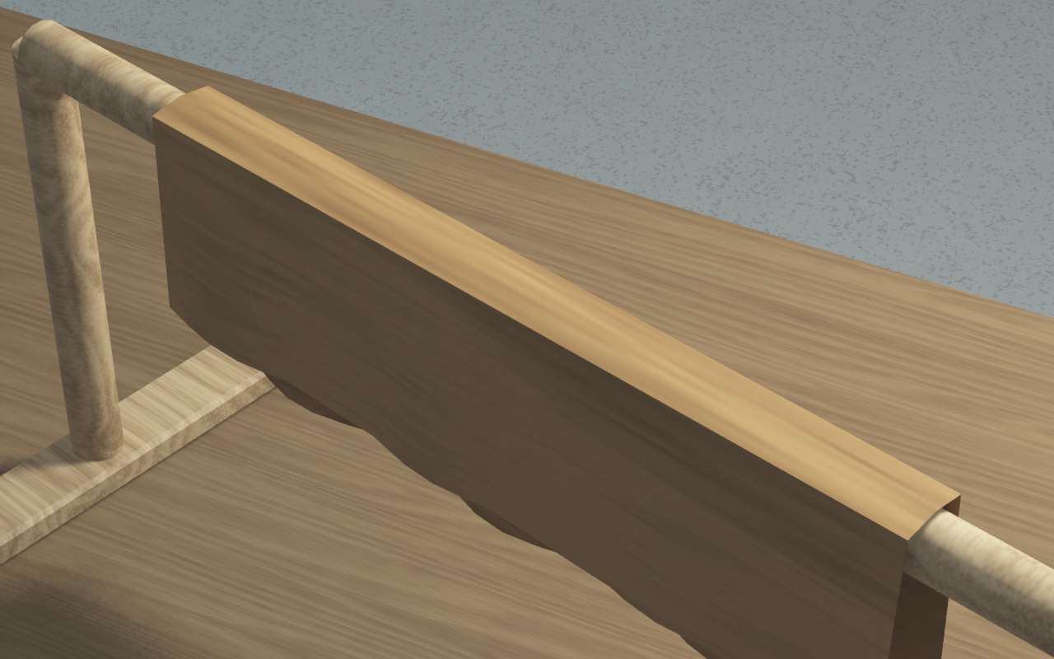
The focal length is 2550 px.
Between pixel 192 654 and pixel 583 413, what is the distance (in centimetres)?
23.6

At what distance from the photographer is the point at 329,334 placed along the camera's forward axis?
0.779m

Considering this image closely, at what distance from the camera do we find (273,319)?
79.6 cm

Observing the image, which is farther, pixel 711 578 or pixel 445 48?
pixel 445 48

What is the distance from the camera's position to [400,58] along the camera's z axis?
267.2cm

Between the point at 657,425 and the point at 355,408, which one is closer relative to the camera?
the point at 657,425

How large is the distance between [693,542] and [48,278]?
301mm

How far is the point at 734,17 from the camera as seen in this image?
8.965 feet

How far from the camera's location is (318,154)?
0.776m

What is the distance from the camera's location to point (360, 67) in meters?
2.658

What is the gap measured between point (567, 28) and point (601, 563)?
2021mm

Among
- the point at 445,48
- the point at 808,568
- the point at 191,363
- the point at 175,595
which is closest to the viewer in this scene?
the point at 808,568

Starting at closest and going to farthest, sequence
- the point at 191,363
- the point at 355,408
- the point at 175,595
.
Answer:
the point at 355,408 < the point at 175,595 < the point at 191,363

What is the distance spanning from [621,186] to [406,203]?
1.739 metres

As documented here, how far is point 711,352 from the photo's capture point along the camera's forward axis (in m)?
1.013

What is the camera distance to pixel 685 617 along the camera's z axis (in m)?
0.715

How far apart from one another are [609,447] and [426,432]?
7.7cm

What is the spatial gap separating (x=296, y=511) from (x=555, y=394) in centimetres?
24.9

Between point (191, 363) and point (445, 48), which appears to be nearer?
point (191, 363)

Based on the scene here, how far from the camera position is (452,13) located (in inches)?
107.93

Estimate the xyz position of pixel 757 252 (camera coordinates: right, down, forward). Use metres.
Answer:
(0.097, -0.032, 1.065)

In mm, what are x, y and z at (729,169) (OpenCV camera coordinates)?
(200, -158, 2509)

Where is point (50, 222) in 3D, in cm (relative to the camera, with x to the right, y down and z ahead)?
(-16.4, -3.7, 87.7)
